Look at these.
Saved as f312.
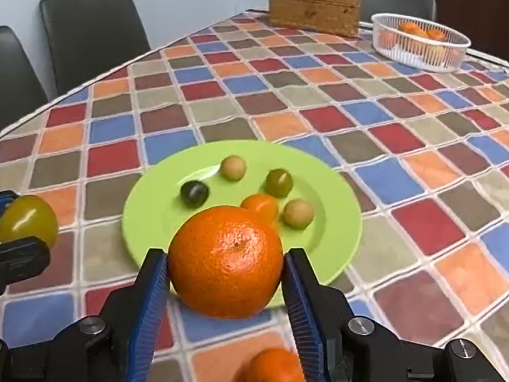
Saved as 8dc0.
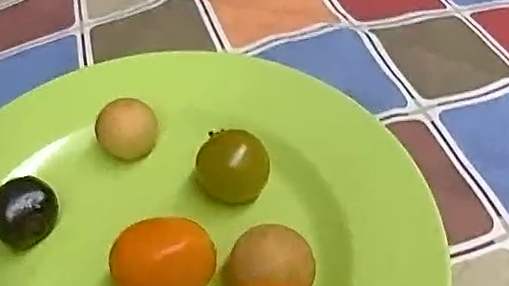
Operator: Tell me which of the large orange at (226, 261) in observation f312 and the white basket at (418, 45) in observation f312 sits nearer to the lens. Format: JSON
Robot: {"result": "large orange"}
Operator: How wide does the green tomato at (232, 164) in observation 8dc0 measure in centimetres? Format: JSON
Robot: {"result_cm": 3}
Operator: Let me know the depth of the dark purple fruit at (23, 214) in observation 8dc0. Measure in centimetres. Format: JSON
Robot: {"result_cm": 19}
